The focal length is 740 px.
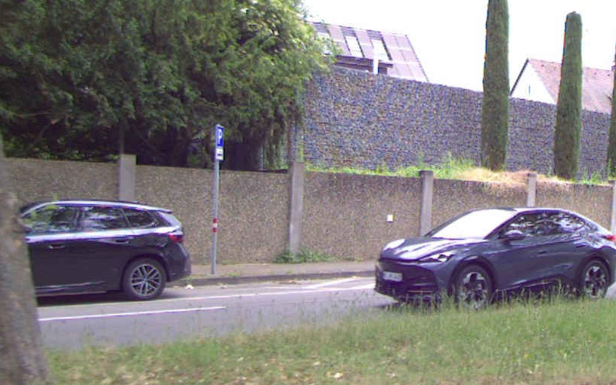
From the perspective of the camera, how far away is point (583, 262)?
12.1 metres

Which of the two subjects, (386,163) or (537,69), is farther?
(537,69)

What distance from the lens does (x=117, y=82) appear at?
637 inches

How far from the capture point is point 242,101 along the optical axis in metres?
17.6

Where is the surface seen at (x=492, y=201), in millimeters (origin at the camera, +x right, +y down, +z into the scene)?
(5463, 257, 21469)

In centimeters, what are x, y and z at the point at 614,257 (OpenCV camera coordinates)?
(544, 111, 1261)

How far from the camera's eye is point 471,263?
36.8ft

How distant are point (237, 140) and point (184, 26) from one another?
9.84 ft

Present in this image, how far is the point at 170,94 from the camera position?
16.9 meters

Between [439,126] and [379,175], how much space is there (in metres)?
5.64

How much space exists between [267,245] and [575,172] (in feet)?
50.2

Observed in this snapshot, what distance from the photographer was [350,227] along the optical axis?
1914cm

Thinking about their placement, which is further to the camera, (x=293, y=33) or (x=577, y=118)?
(x=577, y=118)

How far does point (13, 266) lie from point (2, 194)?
1.45 feet

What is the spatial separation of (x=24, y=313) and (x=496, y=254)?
7.85 metres

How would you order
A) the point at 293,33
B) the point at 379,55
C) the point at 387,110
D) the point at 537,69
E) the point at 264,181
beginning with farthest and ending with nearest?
1. the point at 537,69
2. the point at 379,55
3. the point at 387,110
4. the point at 293,33
5. the point at 264,181

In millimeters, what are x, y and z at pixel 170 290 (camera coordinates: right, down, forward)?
(-2296, 1614, 13163)

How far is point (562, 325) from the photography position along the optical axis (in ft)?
24.6

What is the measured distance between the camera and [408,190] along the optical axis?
19.9 meters

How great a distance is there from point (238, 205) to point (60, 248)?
5905mm

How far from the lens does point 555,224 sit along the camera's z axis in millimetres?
12394

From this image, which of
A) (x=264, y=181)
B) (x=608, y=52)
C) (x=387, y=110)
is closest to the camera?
(x=264, y=181)

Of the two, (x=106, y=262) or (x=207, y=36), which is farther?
(x=207, y=36)
